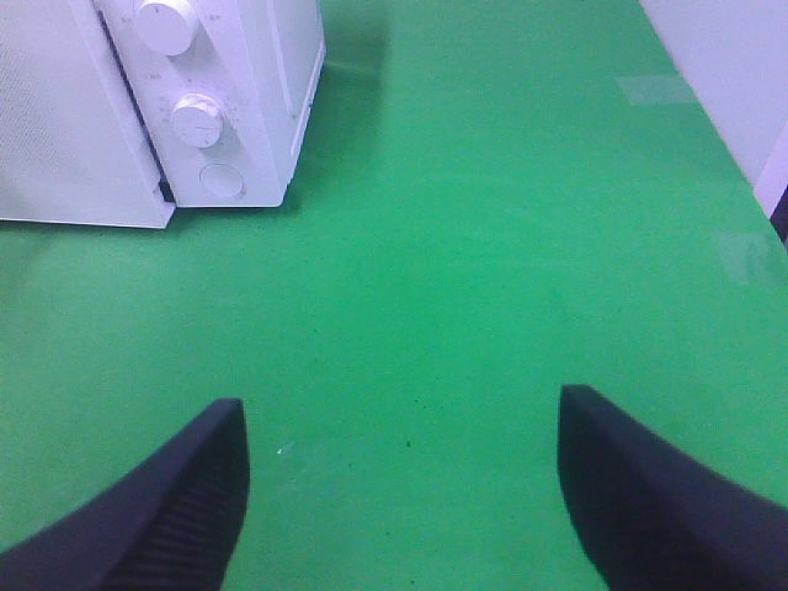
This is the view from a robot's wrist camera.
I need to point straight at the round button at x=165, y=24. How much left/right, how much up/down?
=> Left by 5.5 inches, up by 3.1 inches.
